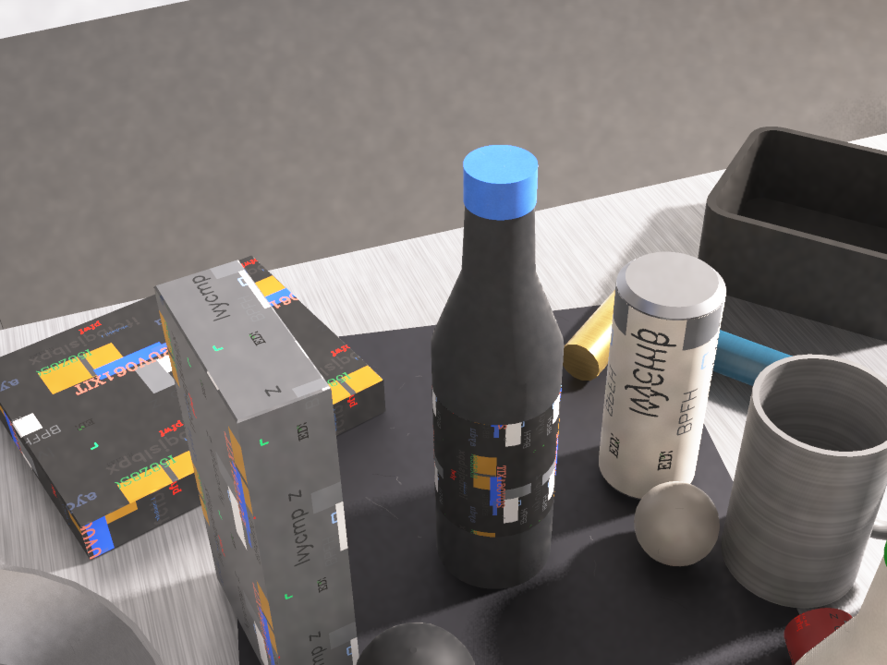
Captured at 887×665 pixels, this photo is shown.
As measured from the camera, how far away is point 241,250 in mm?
2347

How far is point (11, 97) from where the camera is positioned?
287.2cm

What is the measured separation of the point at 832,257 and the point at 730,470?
163mm

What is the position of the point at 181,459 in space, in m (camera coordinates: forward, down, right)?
(0.625, 0.068, -0.141)

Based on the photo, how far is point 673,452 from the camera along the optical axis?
1.983 feet

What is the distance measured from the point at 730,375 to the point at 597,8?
2.701 metres

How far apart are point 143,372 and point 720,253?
14.68 inches

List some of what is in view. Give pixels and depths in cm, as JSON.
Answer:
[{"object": "ball", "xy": [676, 524], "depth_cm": 57.0}, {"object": "bottle", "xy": [496, 384], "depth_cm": 50.0}]

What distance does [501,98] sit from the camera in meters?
2.829

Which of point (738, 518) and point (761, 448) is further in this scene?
point (738, 518)

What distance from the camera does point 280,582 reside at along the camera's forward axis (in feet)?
1.553

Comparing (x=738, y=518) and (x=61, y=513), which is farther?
(x=61, y=513)

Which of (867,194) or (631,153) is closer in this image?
(867,194)

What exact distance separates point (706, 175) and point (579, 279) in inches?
6.69

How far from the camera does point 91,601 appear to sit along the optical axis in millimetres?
533

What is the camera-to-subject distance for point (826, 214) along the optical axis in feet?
2.761

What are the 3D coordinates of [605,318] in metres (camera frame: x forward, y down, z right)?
(0.713, -0.009, 0.100)

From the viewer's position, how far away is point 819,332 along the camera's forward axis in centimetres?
74.3
